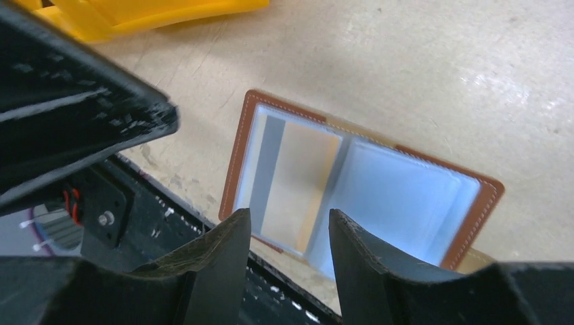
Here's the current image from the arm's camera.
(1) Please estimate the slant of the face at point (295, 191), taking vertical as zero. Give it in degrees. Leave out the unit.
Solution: 87
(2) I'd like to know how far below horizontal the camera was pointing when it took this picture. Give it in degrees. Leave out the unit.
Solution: 62
